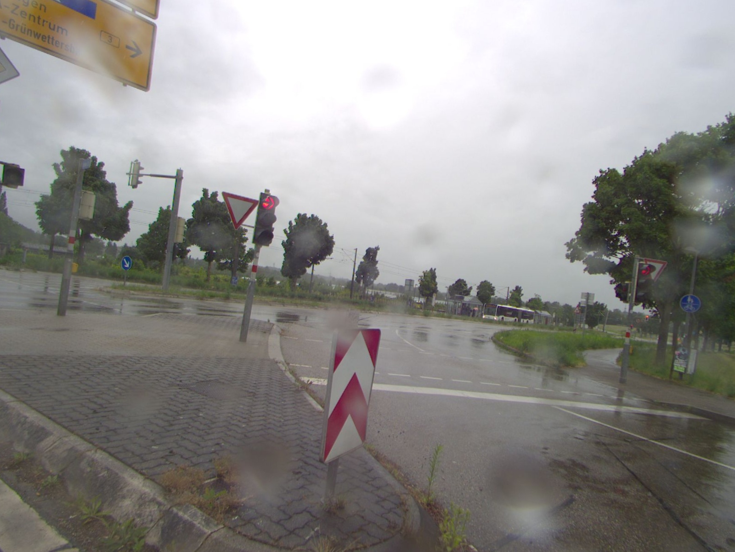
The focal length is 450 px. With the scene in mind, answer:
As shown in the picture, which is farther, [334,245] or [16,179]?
[334,245]

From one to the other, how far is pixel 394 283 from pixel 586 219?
19.1 metres

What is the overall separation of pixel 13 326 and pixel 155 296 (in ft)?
39.6

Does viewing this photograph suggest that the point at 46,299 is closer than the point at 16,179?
No

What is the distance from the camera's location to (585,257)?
20526 millimetres

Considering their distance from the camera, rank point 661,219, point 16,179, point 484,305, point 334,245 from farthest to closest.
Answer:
point 484,305 → point 334,245 → point 661,219 → point 16,179

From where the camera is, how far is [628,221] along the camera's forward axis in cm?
1847

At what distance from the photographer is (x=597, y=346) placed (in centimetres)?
2822

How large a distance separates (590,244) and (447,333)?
26.8 feet

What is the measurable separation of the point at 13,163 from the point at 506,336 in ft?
68.9

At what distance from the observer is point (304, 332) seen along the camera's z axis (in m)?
14.6

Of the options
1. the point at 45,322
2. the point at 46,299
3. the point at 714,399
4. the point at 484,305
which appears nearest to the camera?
the point at 45,322

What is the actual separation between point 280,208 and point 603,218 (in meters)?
14.6

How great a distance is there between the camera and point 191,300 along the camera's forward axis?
20792 millimetres

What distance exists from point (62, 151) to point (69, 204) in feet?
18.2

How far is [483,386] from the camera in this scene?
31.0ft

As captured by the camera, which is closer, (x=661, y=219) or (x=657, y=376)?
(x=657, y=376)

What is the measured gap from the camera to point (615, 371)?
1643 cm

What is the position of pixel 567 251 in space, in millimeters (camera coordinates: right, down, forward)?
(9410, -1107, 21182)

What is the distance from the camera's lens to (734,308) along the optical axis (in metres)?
29.9

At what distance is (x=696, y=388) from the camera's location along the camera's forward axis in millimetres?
14346

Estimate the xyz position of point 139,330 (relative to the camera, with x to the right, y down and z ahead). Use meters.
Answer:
(-4.88, 1.11, 9.82)

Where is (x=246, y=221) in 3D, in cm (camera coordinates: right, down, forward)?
(-271, -118, 1027)
